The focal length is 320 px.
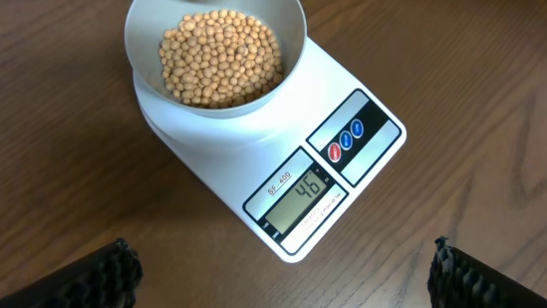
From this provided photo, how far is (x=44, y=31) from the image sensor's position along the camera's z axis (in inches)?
11.96

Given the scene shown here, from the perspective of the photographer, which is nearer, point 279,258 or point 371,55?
point 279,258

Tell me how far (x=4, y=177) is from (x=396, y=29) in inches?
14.68

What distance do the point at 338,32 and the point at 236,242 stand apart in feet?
0.72

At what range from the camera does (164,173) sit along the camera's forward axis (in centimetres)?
27.3

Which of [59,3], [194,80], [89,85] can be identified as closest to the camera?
[194,80]

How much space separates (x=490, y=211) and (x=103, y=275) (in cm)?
30.1

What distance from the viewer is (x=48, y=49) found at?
29.9 cm

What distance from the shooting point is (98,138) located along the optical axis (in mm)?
279

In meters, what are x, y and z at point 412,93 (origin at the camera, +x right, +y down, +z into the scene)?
(0.133, -0.058, 0.301)

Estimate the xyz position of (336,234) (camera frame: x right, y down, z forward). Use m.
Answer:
(0.052, 0.066, 0.265)

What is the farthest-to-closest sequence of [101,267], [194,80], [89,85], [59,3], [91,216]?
[59,3]
[89,85]
[91,216]
[194,80]
[101,267]

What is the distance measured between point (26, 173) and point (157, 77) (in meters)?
0.14

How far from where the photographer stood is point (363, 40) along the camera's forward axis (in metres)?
0.31

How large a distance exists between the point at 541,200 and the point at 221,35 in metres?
0.31

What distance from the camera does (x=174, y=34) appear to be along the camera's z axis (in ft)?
0.83

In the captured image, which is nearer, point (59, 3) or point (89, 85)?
point (89, 85)

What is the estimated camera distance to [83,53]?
0.982 feet

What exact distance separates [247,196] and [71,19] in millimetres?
240

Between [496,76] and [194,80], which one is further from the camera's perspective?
[496,76]

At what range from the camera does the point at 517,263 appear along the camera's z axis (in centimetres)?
26.3

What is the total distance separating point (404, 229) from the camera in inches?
10.52

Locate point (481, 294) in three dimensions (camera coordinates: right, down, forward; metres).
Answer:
(0.050, 0.034, 0.076)
